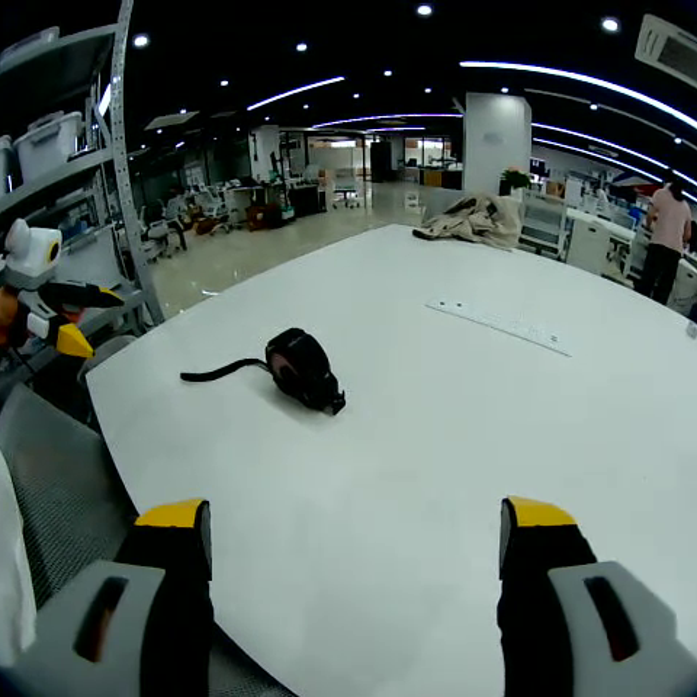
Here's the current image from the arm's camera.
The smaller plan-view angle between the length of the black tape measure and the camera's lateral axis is 10°.
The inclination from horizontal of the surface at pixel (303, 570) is 0°.
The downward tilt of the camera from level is 35°.
